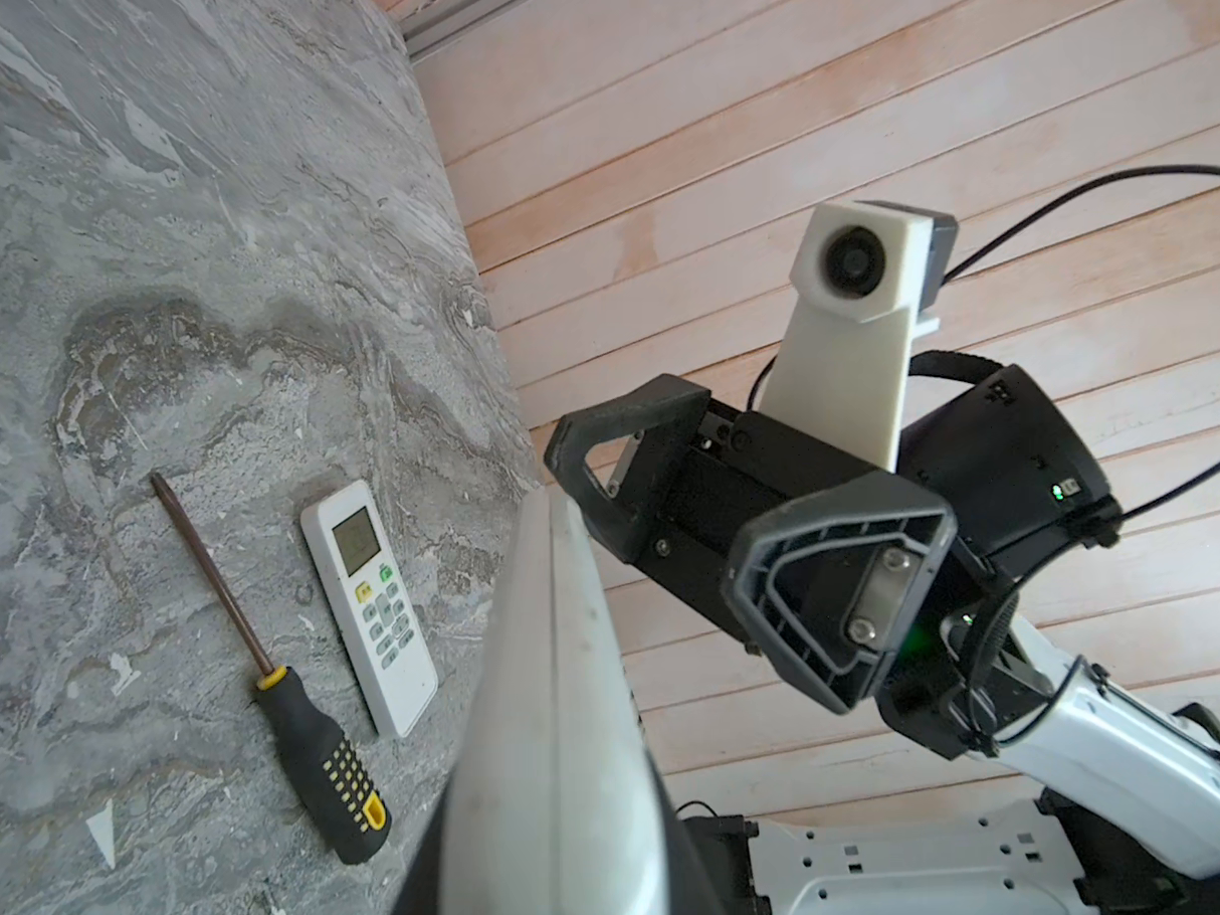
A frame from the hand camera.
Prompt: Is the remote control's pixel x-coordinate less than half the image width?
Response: yes

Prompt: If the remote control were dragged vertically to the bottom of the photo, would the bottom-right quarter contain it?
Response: no

